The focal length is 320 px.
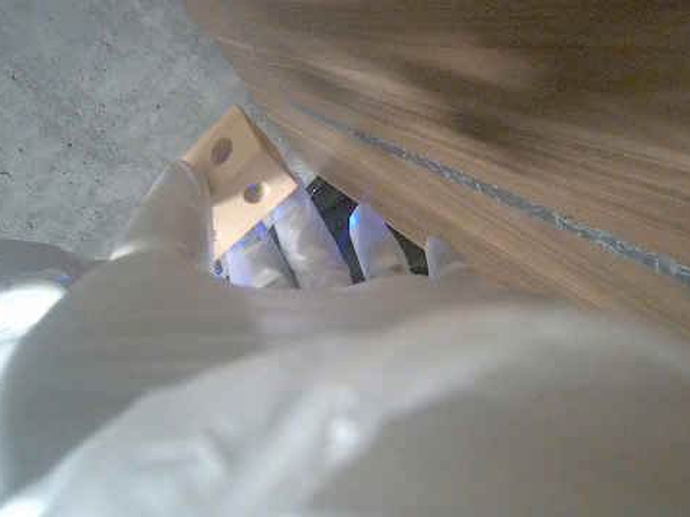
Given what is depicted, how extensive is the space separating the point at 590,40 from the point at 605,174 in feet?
0.225

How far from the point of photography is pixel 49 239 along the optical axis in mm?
592

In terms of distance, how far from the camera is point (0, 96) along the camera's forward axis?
479 mm

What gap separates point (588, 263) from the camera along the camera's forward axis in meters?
0.244

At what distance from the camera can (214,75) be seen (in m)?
0.635

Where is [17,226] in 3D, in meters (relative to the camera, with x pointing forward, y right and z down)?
(0.557, -0.601, -0.054)

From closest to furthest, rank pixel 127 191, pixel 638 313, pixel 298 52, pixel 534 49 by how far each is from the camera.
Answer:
pixel 534 49 < pixel 638 313 < pixel 298 52 < pixel 127 191

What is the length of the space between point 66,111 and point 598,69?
2.361 feet

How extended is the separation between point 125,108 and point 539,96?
67.1 cm

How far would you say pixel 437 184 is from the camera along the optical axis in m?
0.335

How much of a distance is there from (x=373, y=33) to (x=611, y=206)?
18.1 cm

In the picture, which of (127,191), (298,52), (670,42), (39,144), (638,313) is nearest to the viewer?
(670,42)

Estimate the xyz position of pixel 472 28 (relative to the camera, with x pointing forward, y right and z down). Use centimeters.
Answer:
(17.0, 6.4, -10.8)

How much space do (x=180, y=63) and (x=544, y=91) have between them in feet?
2.121

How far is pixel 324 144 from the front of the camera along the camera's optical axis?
54.0 cm

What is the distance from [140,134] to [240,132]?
619 millimetres

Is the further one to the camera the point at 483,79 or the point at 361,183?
the point at 361,183

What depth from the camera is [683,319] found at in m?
0.214

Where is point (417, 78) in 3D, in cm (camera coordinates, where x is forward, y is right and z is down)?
(23.2, 5.0, -11.7)

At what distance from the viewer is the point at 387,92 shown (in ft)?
0.899

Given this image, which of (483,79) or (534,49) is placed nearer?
(534,49)

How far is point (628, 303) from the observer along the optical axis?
0.801ft

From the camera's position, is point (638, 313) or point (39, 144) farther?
point (39, 144)
